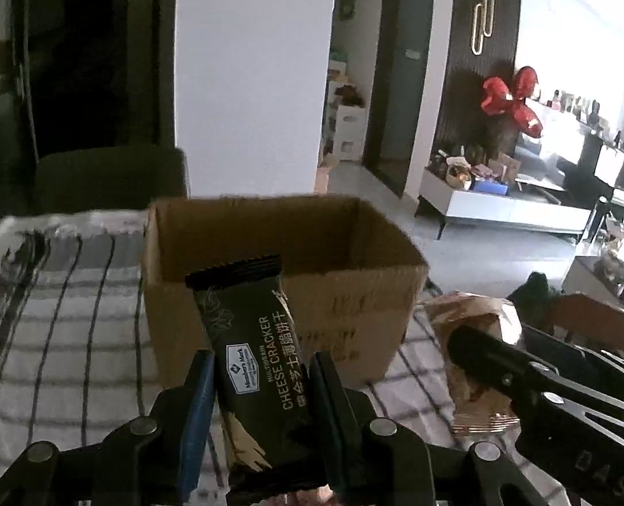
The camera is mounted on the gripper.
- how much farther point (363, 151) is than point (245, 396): 138 inches
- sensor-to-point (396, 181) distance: 121 inches
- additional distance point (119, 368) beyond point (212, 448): 2 inches
